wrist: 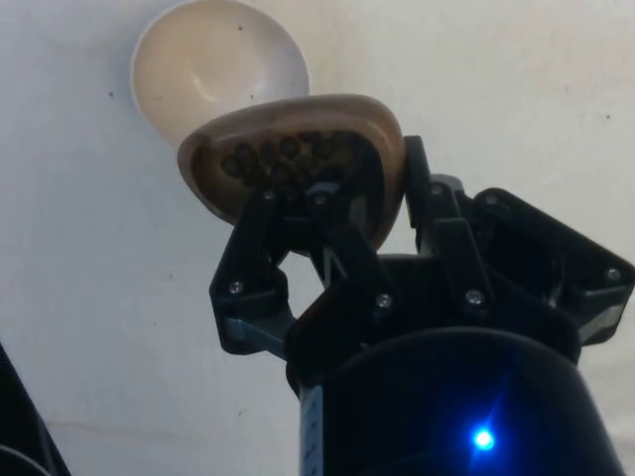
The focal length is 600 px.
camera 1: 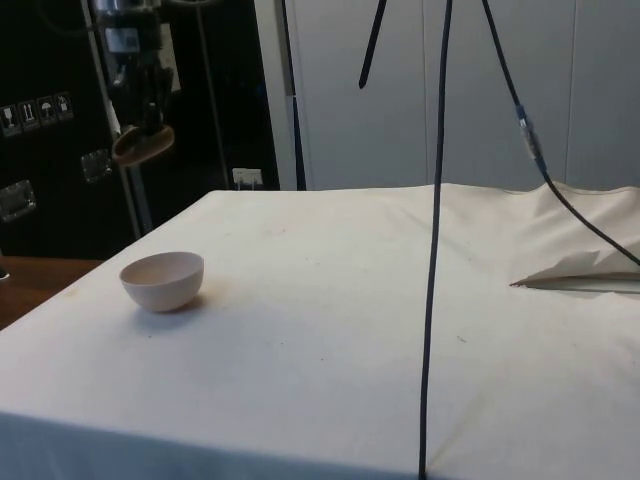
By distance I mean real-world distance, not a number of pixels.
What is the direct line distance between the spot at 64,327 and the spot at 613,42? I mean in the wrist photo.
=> ~55.6 centimetres.
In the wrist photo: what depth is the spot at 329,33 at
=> ~44.1 centimetres.
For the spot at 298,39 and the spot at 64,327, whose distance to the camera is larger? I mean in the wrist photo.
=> The spot at 64,327.
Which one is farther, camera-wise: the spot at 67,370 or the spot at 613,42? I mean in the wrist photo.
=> The spot at 67,370.
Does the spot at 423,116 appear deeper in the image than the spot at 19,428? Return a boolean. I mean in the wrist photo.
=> False
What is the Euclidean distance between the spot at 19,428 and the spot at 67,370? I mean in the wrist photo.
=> ~12.8 centimetres.
